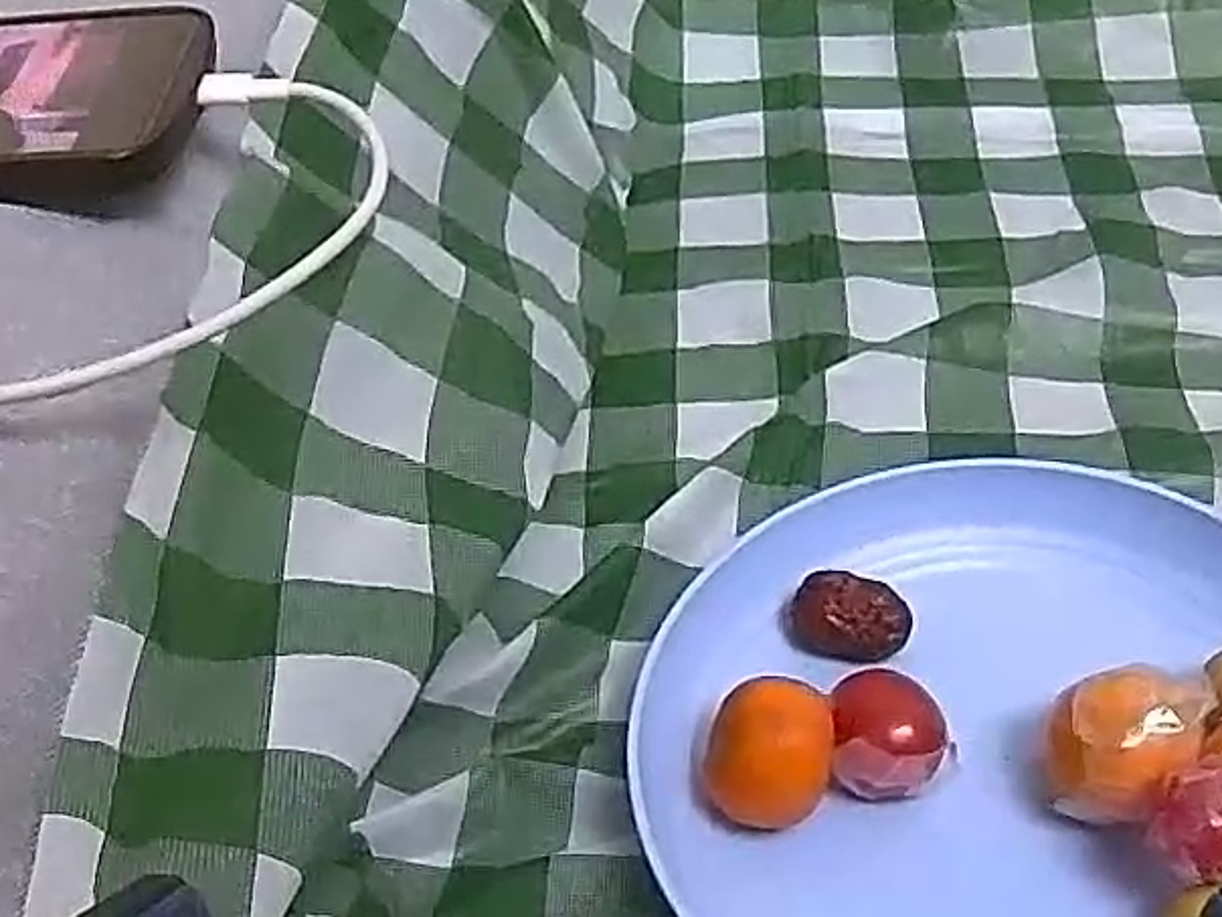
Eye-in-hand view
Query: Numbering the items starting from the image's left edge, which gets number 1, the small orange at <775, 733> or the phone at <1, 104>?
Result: the phone
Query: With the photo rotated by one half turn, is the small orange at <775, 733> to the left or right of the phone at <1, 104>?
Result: left
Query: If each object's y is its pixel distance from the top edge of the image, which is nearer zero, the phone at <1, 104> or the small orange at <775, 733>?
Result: the phone
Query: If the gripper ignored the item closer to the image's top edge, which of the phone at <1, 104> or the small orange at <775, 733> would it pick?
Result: the small orange
